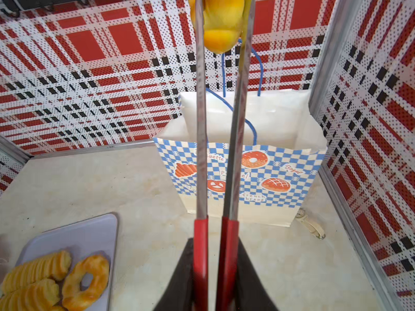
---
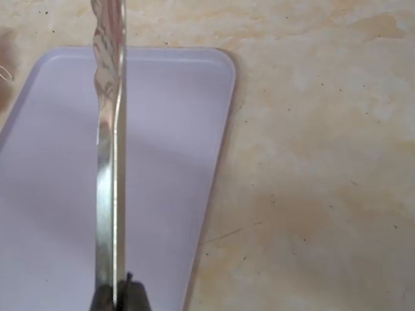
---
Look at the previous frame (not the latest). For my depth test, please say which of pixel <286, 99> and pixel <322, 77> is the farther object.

Pixel <322, 77>

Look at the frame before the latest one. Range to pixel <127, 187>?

Approximately 595 mm

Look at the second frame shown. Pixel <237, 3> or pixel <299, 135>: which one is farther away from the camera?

Pixel <237, 3>

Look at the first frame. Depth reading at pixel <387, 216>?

Approximately 371 mm

